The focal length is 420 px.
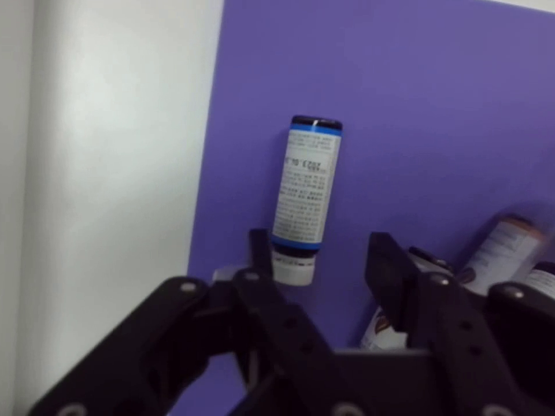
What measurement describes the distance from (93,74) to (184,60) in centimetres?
4.3

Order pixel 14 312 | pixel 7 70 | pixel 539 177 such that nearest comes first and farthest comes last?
pixel 7 70 → pixel 14 312 → pixel 539 177

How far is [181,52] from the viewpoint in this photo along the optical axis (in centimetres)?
19.9

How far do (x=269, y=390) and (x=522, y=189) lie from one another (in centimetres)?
20.5

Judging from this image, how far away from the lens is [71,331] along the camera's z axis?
8.24 inches

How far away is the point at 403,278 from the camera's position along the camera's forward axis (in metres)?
0.137

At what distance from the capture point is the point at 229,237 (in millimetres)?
215

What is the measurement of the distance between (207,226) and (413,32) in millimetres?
140

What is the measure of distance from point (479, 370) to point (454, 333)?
1.4 centimetres

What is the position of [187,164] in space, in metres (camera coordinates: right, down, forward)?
(-0.045, -0.021, 0.207)

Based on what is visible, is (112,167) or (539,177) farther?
(539,177)

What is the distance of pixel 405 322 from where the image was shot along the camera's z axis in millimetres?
137

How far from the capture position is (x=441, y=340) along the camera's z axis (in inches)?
3.75

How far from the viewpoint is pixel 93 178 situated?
0.200 m

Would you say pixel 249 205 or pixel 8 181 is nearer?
pixel 8 181

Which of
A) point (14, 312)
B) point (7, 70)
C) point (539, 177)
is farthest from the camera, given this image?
point (539, 177)

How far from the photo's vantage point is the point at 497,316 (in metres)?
0.122

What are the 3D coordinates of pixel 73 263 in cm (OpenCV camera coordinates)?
(-10.2, 2.8, 20.5)

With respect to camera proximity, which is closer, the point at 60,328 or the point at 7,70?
the point at 7,70

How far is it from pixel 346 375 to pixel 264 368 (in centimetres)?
2.5

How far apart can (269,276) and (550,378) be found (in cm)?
8.1

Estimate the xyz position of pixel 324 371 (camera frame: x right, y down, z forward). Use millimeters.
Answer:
(9, 31, 80)

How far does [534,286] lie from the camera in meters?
0.211
